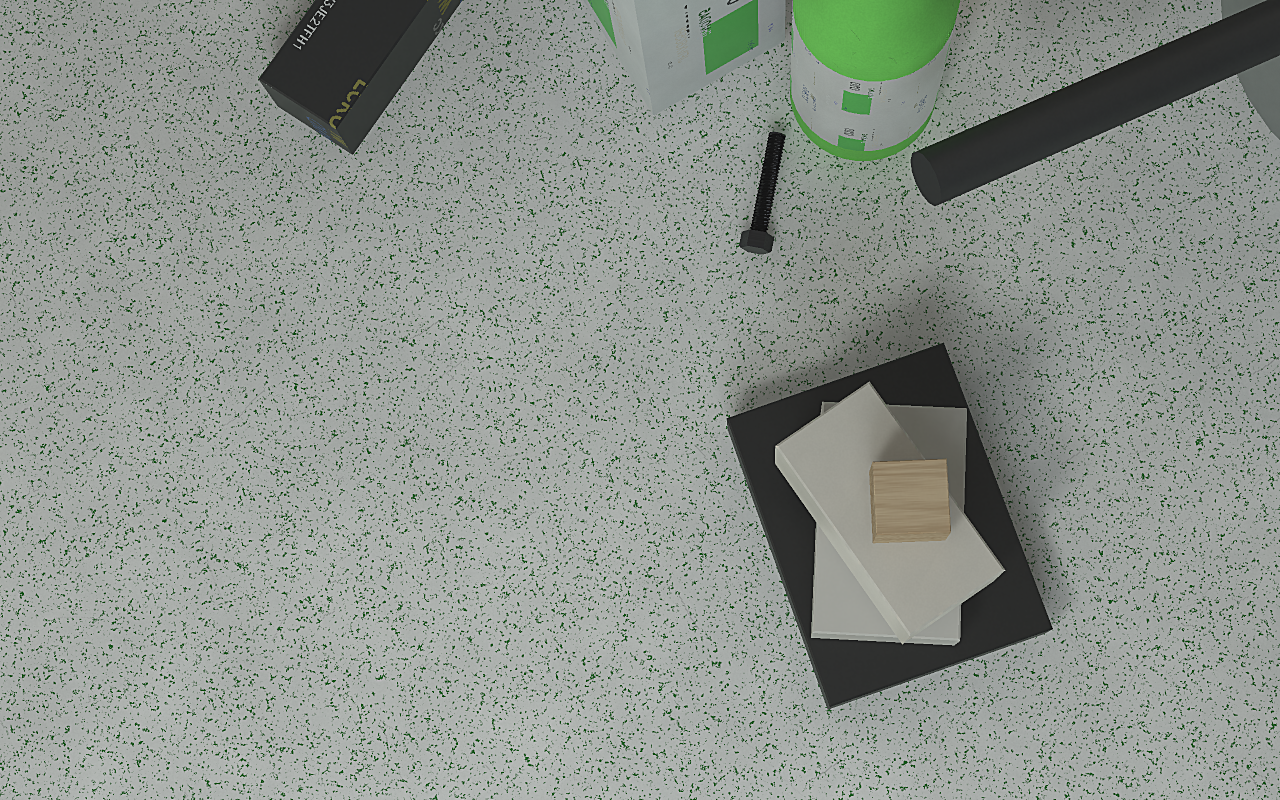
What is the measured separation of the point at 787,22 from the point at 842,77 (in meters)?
0.12

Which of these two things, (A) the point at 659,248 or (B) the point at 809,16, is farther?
(A) the point at 659,248

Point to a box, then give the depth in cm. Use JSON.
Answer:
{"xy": [844, 515], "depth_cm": 79.0}

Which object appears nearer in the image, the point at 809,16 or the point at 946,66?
the point at 809,16

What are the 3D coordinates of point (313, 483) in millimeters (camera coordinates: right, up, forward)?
(-141, -36, 910)

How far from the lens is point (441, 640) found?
894 mm

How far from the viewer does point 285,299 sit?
92.6cm

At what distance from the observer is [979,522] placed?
0.86m

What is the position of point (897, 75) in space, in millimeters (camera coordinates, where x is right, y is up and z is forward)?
(99, 125, 814)

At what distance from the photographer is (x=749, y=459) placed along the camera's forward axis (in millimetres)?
869

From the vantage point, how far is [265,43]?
3.110ft

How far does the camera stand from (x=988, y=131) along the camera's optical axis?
0.78 meters

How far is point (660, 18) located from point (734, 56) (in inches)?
3.75

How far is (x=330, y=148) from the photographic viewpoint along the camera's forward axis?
93.7cm

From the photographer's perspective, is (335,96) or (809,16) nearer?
(809,16)

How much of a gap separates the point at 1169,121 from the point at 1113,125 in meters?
0.14

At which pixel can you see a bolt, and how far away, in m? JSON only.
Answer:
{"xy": [765, 199], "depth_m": 0.910}

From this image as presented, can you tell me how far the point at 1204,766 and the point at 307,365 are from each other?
41.5 cm

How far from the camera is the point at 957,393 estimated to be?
86.9 cm
